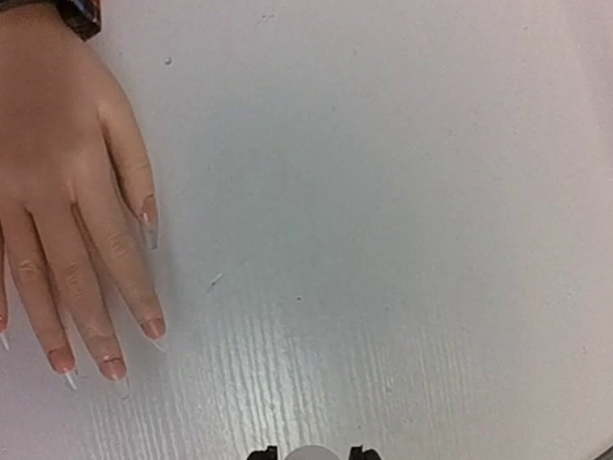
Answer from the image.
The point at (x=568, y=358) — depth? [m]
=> 0.293 metres.
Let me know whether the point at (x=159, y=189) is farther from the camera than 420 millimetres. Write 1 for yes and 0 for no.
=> 0
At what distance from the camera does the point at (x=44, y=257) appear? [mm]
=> 165 millimetres.
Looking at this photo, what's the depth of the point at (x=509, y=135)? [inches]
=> 11.4 inches.
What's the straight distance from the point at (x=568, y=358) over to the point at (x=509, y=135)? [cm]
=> 17.4 centimetres.
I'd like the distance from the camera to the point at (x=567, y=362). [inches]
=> 11.5 inches.
